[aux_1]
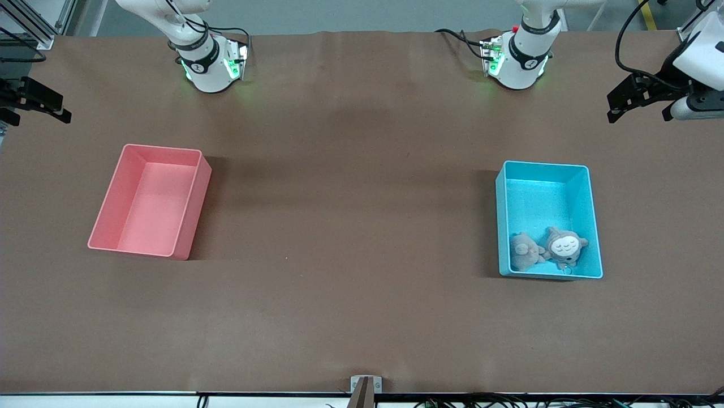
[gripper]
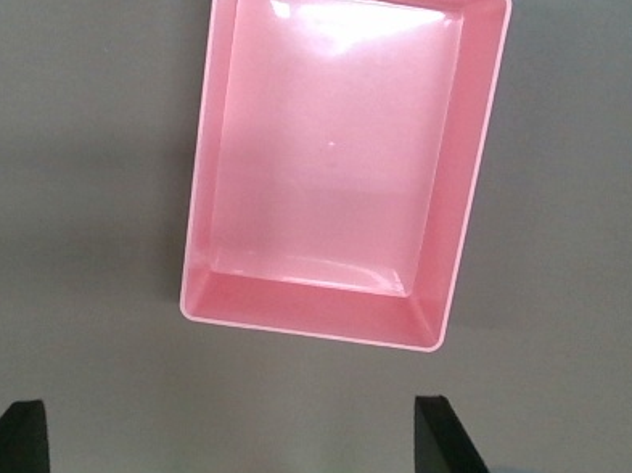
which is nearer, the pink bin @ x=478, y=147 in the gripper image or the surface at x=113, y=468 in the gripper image the pink bin @ x=478, y=147 in the gripper image
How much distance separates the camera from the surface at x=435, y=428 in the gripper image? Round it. 14 cm
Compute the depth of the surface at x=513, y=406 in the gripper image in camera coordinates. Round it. 72 cm
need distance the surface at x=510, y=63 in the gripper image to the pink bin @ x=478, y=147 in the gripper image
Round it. 13 cm
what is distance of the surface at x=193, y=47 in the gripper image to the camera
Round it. 59 cm
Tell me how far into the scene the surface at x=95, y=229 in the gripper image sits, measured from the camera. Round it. 64 cm
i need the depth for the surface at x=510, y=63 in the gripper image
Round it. 61 cm
